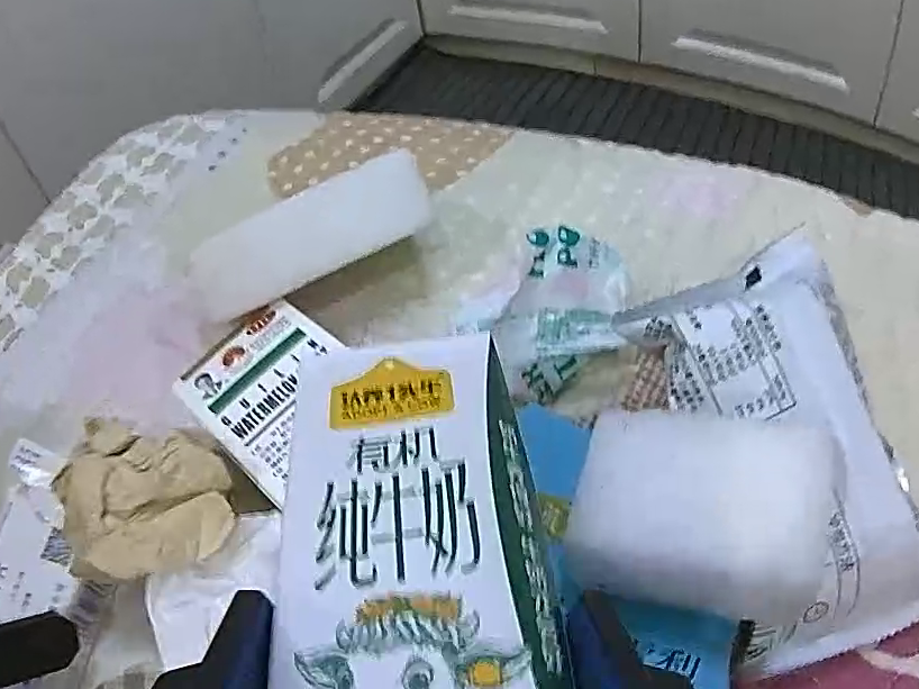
**From the viewpoint of the camera, is the blue packet @ 693,644 to the right or left of the white sponge @ 369,207?**
right

**To place the blue packet @ 693,644 at the white sponge @ 369,207, would a person move it down or up in the picture?**
up

**The blue packet @ 693,644 is fixed. To meet it, should the white sponge @ 369,207 go farther from the camera or closer to the camera? Reply with one of those two words.**
closer

